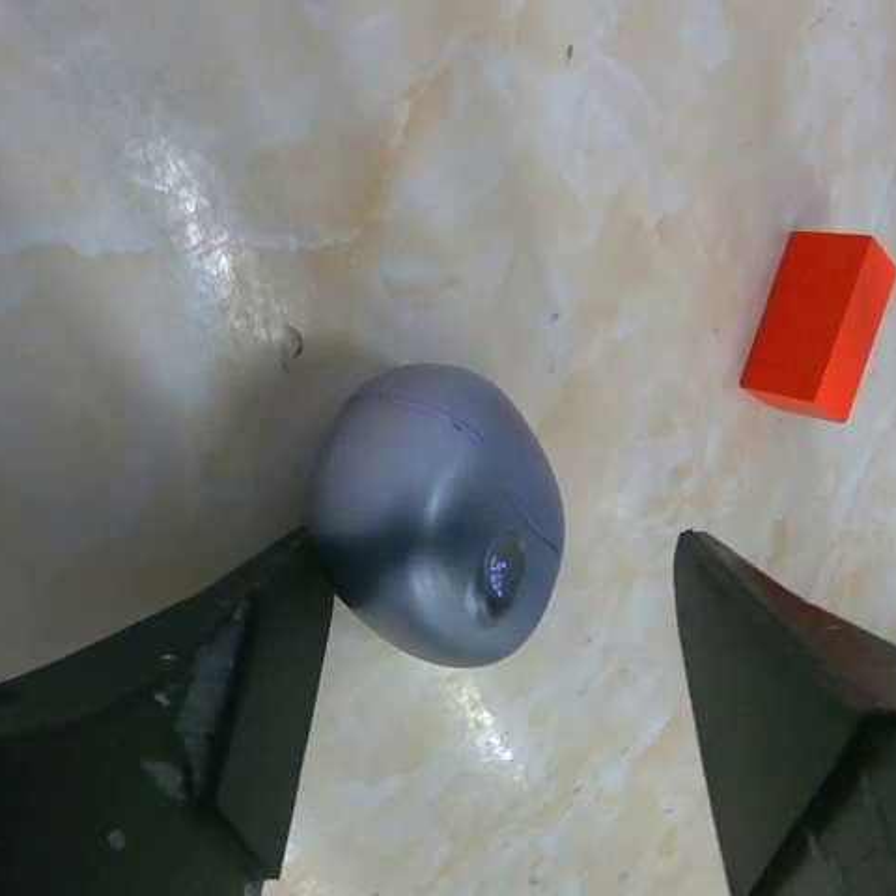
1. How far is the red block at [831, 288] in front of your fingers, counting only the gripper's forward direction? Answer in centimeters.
Close to 10.2 centimeters.
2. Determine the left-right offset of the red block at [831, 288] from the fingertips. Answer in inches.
About 3.8 inches to the right, I think.
